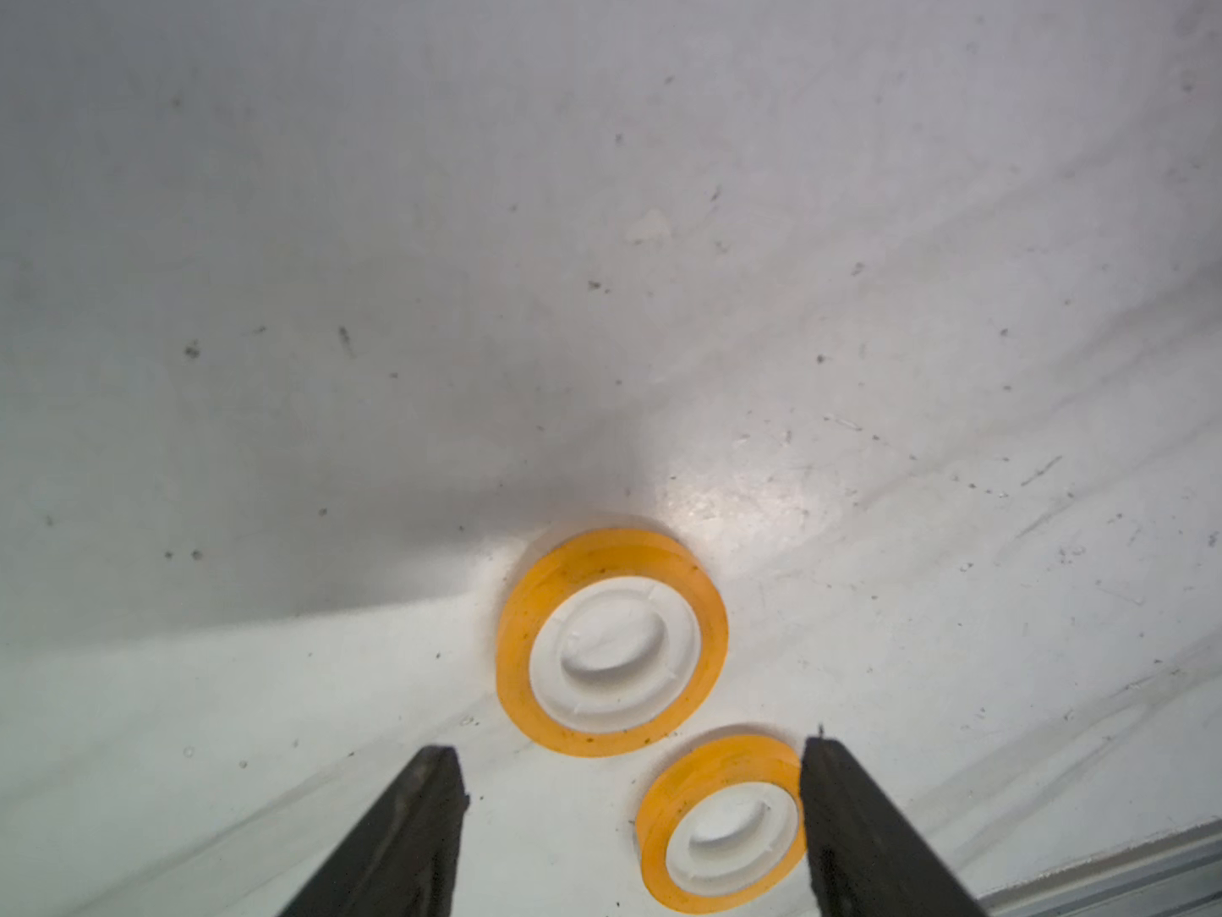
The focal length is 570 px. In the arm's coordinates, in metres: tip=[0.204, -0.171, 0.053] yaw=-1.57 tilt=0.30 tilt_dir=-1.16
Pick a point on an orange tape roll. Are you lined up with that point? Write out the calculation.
Orange tape roll: pixel (613, 632)
Going straight down, the gripper lands at: (565, 623)
Gap right in the image ~ 0.013 m
Gap up in the image ~ -0.007 m
Image right, in the arm's axes = (cos(yaw), sin(yaw)) = (cos(-1.57), sin(-1.57)) = (0.001, -1.000)
Image up, in the arm's axes = (-sin(yaw), cos(yaw)) = (1.000, 0.001)
Move = gap right * image right + gap up * image up = 0.013 * (0.001, -1.000) + (-0.007) * (1.000, 0.001) = (-0.007, -0.013) m
Goal = tip + move = (0.204, -0.171) + (-0.007, -0.013) = (0.197, -0.184) m
Length of the move = sqrt((-0.007)**2 + (-0.013)**2) = 0.015 m
Lined up (within 0.02 m)? 0.015 < 0.02, so yes
